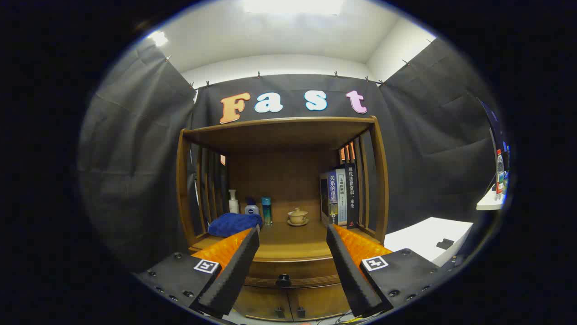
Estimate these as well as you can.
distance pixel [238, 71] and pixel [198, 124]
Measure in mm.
916 millimetres
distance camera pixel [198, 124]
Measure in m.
1.305 metres
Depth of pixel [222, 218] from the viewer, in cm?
52.6 centimetres
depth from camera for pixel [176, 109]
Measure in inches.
40.8 inches
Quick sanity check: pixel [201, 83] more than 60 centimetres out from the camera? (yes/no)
yes
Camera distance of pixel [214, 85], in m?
1.363 metres
